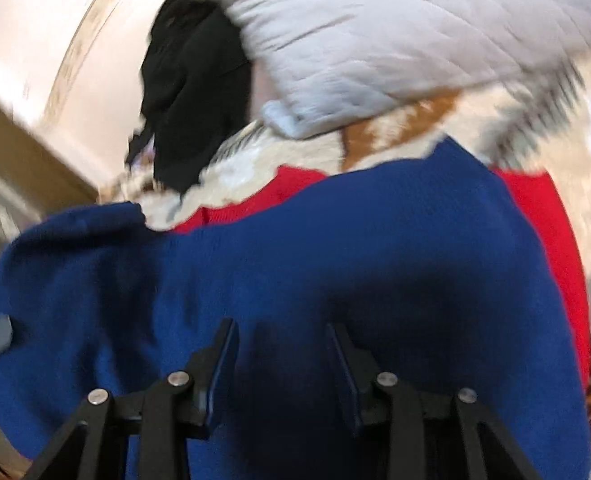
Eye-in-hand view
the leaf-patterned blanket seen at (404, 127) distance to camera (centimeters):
20.3
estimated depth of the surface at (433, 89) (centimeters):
18.3
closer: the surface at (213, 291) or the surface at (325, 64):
surface at (213, 291)
